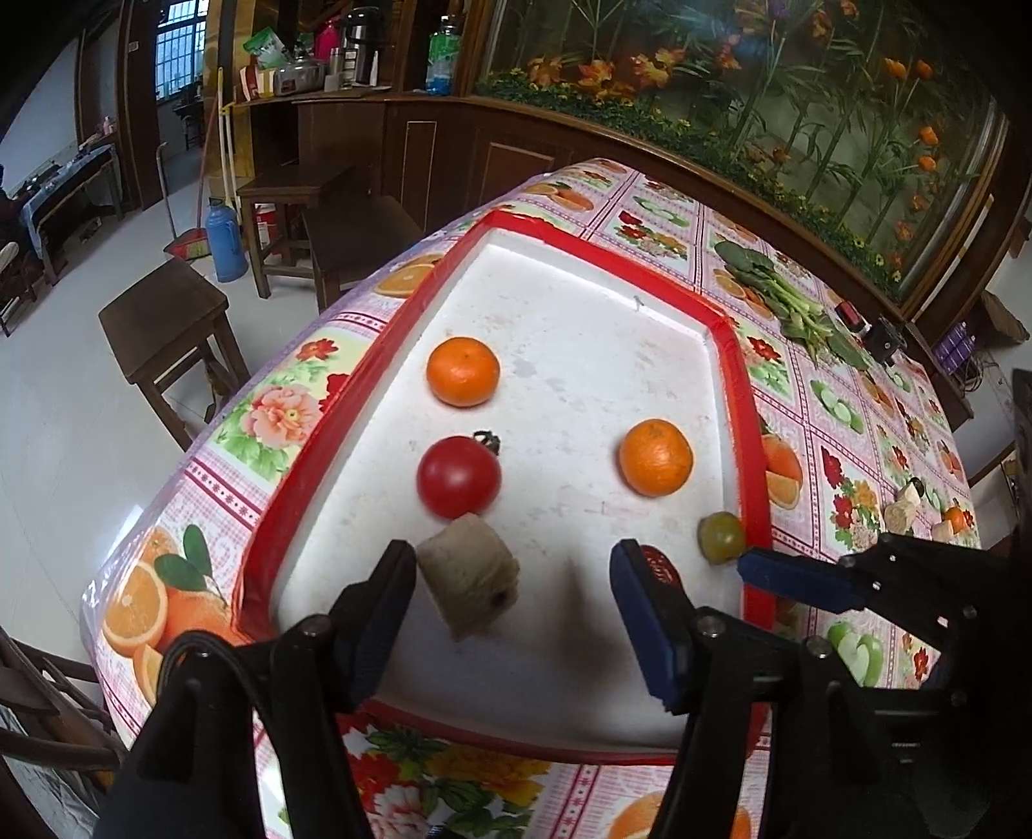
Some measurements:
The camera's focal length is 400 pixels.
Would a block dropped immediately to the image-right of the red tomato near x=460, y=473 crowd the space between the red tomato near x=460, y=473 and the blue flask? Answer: No.
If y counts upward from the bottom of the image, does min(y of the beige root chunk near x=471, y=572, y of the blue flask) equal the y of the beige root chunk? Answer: Yes.
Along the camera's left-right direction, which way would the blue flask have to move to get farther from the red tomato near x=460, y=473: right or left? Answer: Left.
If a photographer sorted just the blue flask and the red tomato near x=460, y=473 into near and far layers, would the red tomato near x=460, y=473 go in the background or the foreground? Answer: The foreground.
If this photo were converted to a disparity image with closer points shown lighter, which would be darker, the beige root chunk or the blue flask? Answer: The blue flask.
